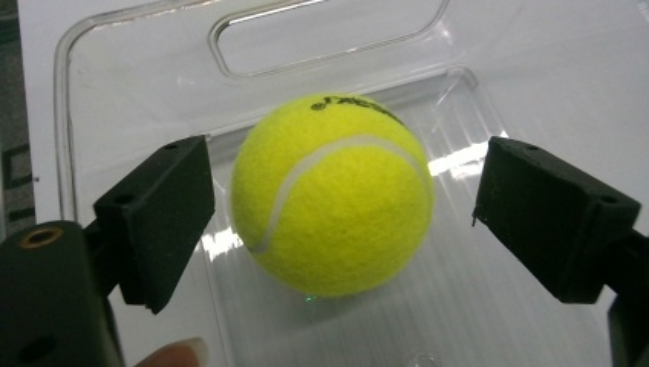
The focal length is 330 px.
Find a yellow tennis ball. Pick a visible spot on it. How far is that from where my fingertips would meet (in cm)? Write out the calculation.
Where the fingertips would meet: pixel (339, 169), depth ≈ 10.8 cm
Yellow tennis ball: pixel (332, 196), depth ≈ 8.3 cm
Forward = object depth - fingertip depth = 8.3 - 10.8 = -2.5 cm
Right of the fingertips ≈ -0.3 cm
Down from the fingertips ≈ 0.8 cm
Straight-line distance = √(forward² + right² + down²) = √((-2.5)² + (-0.3)² + 0.8²) = 2.6 cm
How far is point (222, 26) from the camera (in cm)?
17.7
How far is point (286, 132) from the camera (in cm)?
9.1
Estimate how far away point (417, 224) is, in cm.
9.2
